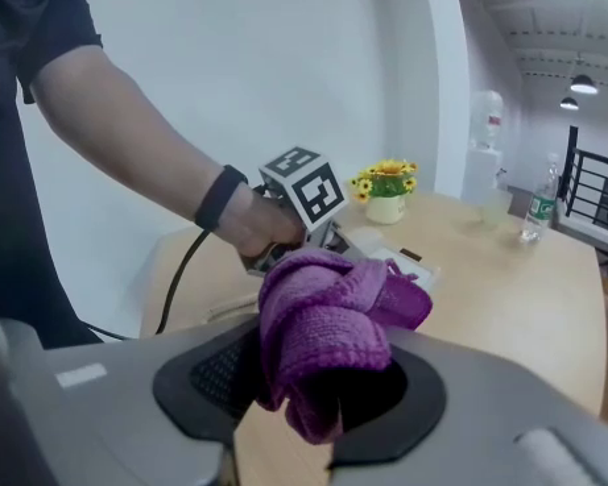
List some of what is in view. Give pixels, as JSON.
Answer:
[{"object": "bunched purple cloth", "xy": [334, 311]}]

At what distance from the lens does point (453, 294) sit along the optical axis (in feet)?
1.010

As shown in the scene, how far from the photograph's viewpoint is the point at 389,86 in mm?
867

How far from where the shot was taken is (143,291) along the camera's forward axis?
0.690 meters

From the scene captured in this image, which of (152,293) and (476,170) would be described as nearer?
(152,293)

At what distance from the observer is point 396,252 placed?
321 millimetres

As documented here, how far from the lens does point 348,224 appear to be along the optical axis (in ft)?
1.868

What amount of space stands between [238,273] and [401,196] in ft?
1.564

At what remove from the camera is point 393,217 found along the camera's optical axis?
0.531 m

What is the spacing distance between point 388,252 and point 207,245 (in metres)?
0.486

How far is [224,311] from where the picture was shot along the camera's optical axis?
333mm

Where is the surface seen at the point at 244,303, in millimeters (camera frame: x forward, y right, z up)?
(345, -105, -110)

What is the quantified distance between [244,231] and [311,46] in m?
0.890

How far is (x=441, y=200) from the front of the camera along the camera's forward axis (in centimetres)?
63.6

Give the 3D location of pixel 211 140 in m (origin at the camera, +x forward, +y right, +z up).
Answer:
(0.602, -0.325, 0.355)

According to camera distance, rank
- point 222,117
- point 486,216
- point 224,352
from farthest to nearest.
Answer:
1. point 222,117
2. point 486,216
3. point 224,352

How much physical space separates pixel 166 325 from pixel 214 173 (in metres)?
0.299
